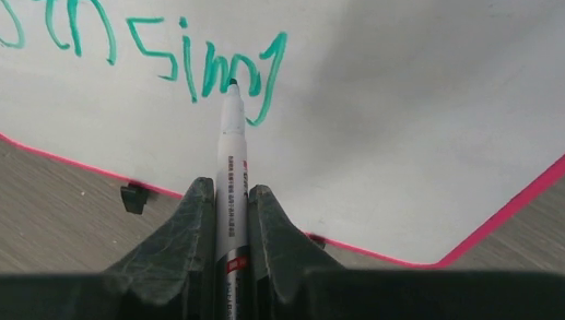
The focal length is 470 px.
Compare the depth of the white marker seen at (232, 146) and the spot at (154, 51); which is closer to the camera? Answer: white marker seen at (232, 146)
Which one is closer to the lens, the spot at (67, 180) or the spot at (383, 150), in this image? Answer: spot at (383, 150)
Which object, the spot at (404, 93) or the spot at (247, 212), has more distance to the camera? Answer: spot at (404, 93)
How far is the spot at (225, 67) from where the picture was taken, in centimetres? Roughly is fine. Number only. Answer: 20
